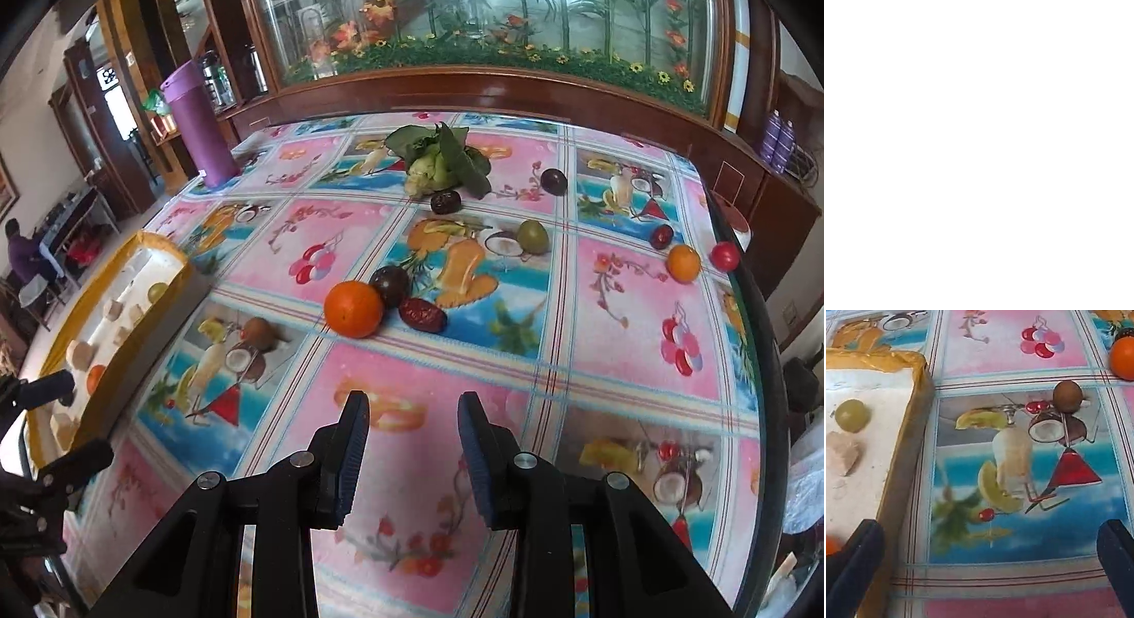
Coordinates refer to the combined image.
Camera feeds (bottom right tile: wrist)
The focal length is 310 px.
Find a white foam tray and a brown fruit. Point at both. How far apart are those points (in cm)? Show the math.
White foam tray: at (914, 374), depth: about 20.9 cm
Brown fruit: at (1068, 395), depth: about 20.8 cm
Gap in the image plane: about 10.8 cm
Depth gap = 20.9 - 20.8 = 0.1 cm
Distance = sqrt(gap in the image plane^2 + depth gap^2) = sqrt(10.8^2 + 0.1^2) = 10.8 cm
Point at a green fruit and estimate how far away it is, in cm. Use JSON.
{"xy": [852, 415], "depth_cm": 21.5}
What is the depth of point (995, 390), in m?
0.240
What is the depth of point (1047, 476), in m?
0.196
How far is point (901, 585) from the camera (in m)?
0.163
